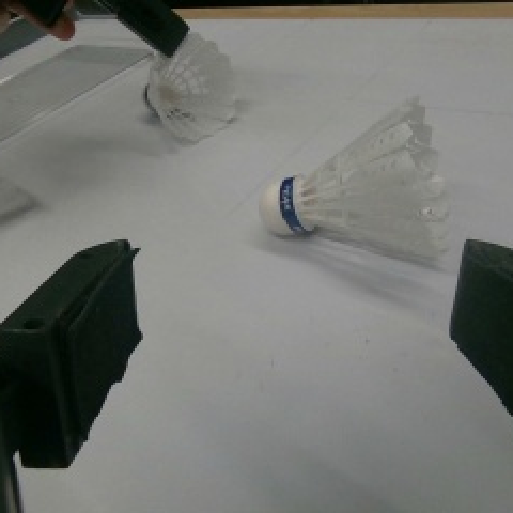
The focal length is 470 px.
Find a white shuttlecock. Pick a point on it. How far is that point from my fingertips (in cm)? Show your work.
Where the fingertips would meet: pixel (294, 283), depth ≈ 11.2 cm
White shuttlecock: pixel (370, 197), depth ≈ 17.2 cm
Ahead = object depth - fingertip depth = 17.2 - 11.2 = 6.0 cm
Right of the fingertips ≈ 3.3 cm
Down from the fingertips ≈ -2.8 cm
Straight-line distance = sqrt(ahead^2 + right^2 + down^2) = sqrt(6.0^2 + 3.3^2 + (-2.8)^2) = 7.4 cm
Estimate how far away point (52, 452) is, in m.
0.070
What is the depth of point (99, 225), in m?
0.262
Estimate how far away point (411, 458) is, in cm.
13.5
